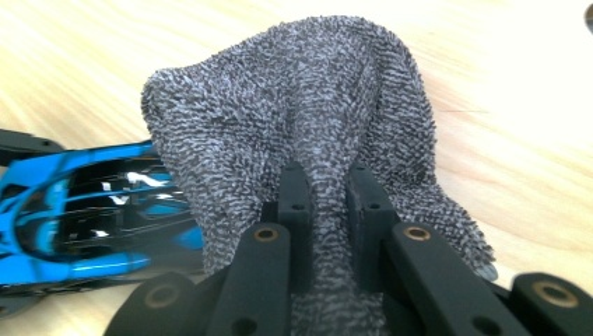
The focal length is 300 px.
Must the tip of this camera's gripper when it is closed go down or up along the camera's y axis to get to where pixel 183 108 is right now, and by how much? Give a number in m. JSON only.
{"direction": "up", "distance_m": 0.029}

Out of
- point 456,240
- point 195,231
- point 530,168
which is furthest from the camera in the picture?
point 530,168

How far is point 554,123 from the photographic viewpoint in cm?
15.9

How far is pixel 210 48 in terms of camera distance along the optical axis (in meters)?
0.201

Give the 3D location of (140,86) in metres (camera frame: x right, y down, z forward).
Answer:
(-0.098, -0.053, 0.192)

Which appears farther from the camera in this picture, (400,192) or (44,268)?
(44,268)

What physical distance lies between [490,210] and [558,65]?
0.103 m

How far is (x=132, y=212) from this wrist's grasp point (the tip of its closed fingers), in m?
0.082

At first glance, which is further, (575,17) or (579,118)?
(575,17)

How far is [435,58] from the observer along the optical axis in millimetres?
182

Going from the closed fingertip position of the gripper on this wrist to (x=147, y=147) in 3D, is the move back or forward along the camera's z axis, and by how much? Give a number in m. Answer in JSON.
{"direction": "forward", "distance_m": 0.032}

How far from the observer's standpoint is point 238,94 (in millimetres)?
110

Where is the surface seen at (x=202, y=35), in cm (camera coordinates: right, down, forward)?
(-6.3, -9.1, 20.6)

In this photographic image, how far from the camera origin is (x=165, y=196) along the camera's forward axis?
0.132m

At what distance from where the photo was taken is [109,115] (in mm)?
185

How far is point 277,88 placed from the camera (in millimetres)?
111

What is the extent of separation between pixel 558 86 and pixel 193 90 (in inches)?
7.60

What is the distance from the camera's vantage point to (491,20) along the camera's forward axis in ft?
0.624

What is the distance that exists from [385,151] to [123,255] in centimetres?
11.1

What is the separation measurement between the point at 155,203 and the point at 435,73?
166mm

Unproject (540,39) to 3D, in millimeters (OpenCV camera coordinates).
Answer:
(147, -77, 181)

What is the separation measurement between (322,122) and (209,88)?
0.044m

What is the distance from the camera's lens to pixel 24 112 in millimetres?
192

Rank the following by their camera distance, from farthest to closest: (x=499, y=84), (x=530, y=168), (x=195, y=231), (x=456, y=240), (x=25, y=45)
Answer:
(x=25, y=45) > (x=499, y=84) > (x=530, y=168) > (x=195, y=231) > (x=456, y=240)

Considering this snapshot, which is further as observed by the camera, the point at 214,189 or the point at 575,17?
the point at 575,17

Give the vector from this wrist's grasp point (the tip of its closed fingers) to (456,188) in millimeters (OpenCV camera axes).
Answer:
(71, 1, 37)

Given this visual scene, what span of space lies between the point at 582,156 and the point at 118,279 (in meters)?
0.227
